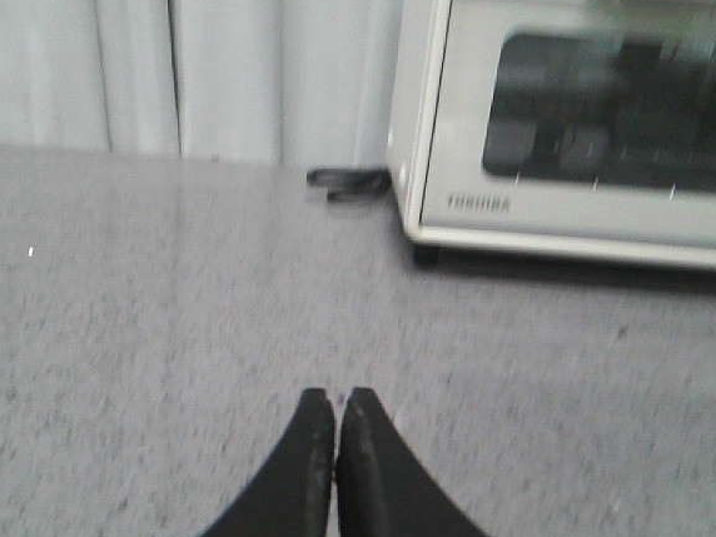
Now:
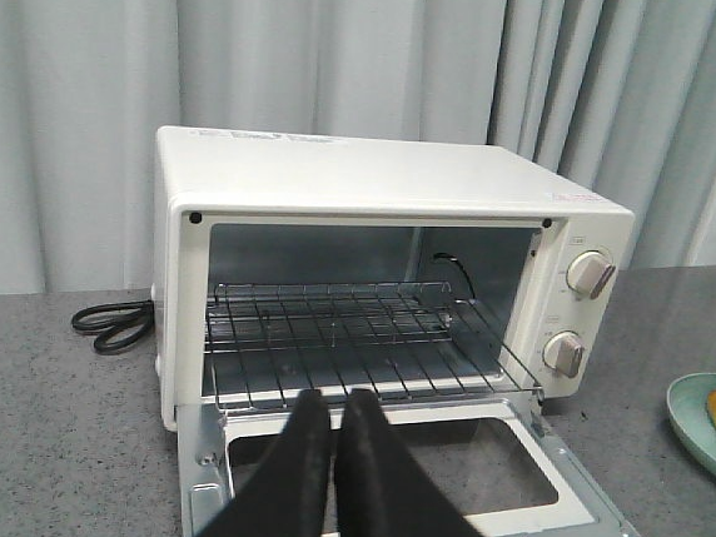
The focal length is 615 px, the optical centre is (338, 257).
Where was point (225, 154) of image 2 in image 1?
out of view
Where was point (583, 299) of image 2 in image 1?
out of view
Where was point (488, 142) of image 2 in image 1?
out of view
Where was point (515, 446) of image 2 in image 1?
out of view
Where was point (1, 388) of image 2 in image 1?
[243, 214]
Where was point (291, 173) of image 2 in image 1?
out of view
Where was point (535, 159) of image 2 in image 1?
out of view
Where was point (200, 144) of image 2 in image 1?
out of view
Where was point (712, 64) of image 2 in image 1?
out of view
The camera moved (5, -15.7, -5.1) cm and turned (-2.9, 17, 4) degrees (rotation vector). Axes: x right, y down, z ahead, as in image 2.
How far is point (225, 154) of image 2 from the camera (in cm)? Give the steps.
In image 1: out of view, so can't triangulate
Estimated depth ≈ 48.8 cm
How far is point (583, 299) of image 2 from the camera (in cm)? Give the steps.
In image 1: out of view, so can't triangulate
Estimated depth ≈ 50.8 cm
